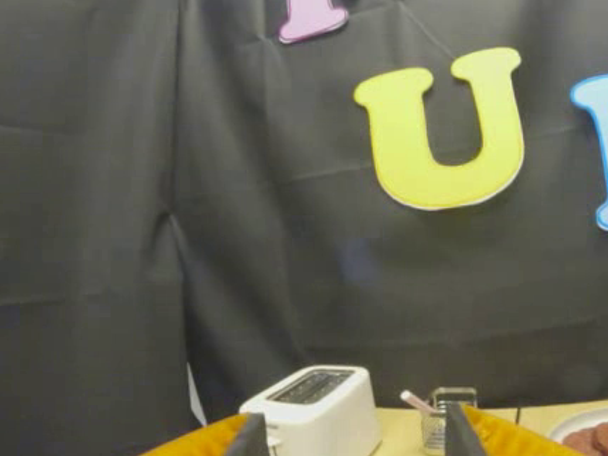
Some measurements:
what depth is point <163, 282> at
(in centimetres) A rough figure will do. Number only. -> 107
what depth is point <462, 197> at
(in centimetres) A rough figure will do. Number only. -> 83
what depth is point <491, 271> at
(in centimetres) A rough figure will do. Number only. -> 82
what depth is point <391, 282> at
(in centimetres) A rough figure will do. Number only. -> 91
